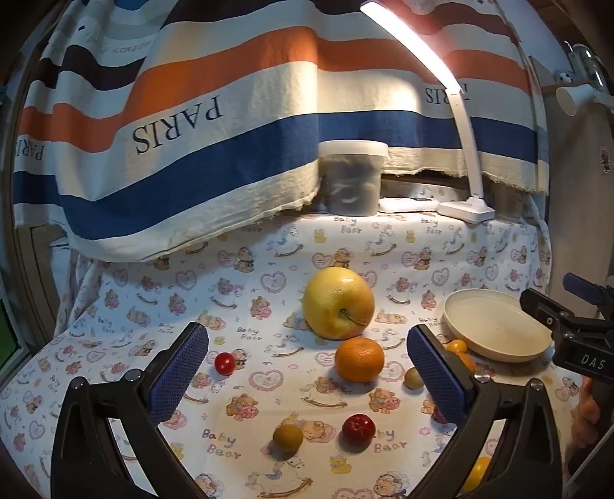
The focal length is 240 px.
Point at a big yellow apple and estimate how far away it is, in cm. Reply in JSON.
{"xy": [337, 298], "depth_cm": 26.0}
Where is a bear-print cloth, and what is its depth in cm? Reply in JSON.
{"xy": [241, 283], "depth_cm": 32.6}
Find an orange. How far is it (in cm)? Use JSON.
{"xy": [359, 357], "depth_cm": 20.2}
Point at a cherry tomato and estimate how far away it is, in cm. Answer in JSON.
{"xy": [359, 427], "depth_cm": 14.1}
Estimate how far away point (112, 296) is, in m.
0.29
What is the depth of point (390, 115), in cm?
31.6
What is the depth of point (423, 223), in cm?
31.5
